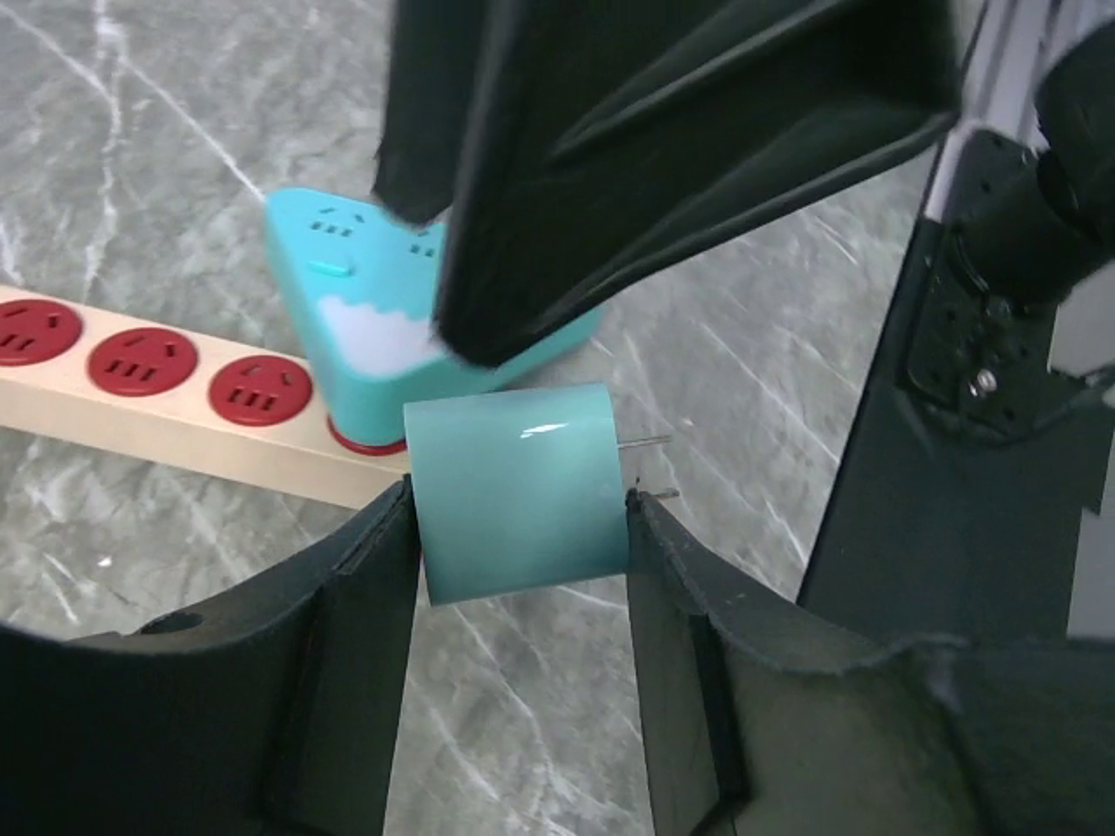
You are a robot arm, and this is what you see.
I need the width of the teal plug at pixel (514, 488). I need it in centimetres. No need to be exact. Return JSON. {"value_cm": 4}
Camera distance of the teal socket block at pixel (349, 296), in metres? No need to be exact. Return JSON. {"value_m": 0.25}
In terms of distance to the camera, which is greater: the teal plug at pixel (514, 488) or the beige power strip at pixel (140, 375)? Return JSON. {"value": "beige power strip"}
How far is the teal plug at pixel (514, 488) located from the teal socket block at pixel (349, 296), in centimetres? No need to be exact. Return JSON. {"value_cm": 15}
